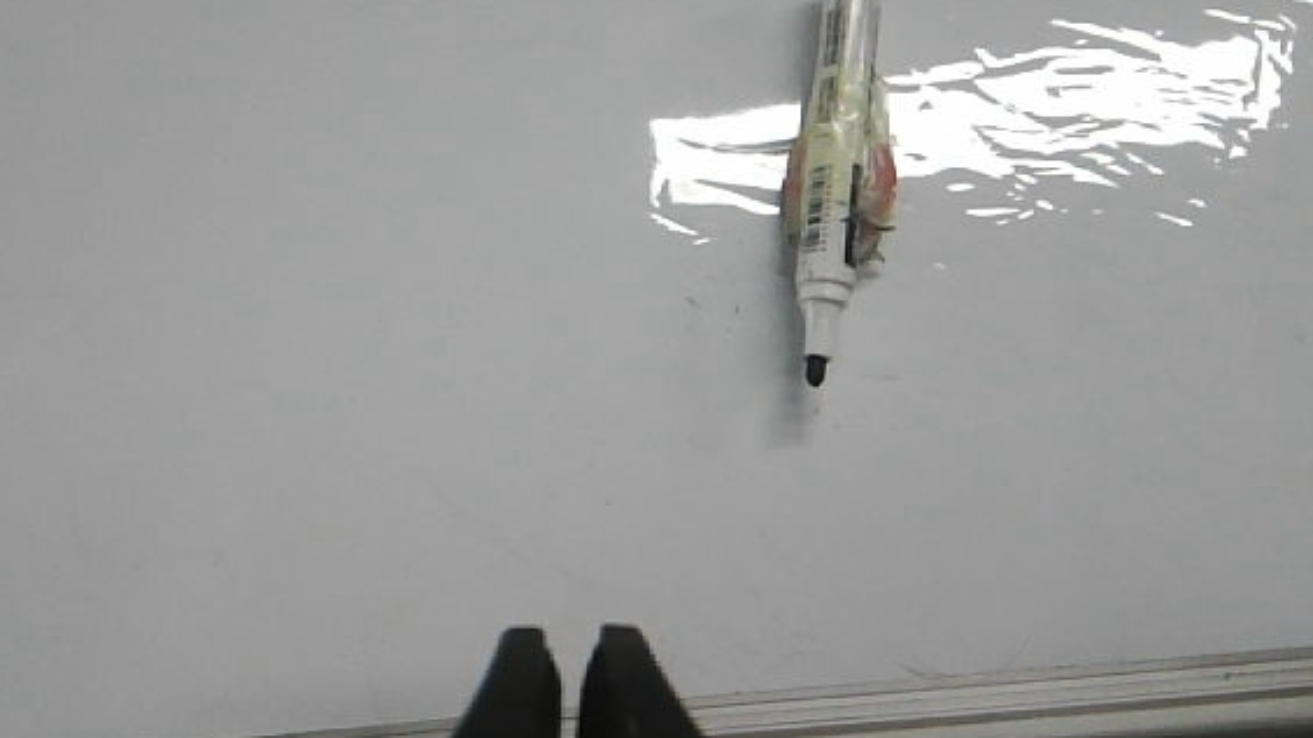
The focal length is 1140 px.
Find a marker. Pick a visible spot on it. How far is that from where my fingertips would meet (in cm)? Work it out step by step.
Where the fingertips would meet: at (565, 710), depth ~ 11.6 cm
Marker: at (839, 175), depth ~ 29.5 cm
Forward = object depth - fingertip depth = 29.5 - 11.6 = 17.9 cm
Right of the fingertips ~ 7.0 cm
Down from the fingertips ~ -8.6 cm
Total distance = sqrt(forward**2 + right**2 + down**2) = sqrt(17.9**2 + 7.0**2 + (-8.6)**2) = 21.1 cm
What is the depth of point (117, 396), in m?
0.32
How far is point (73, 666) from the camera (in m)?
0.29
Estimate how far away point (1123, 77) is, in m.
0.33
